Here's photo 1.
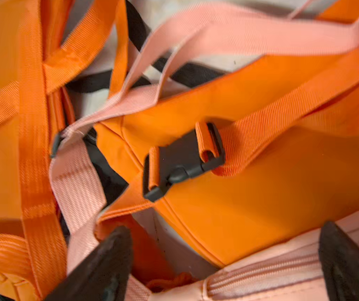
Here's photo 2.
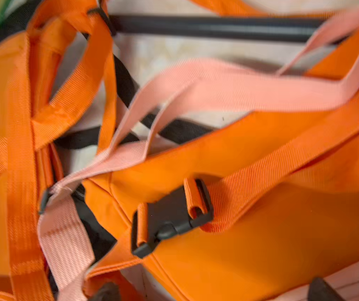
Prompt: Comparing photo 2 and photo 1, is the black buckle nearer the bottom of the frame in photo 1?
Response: no

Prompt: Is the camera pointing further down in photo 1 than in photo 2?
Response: yes

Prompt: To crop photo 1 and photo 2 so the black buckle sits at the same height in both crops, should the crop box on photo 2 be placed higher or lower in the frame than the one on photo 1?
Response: lower

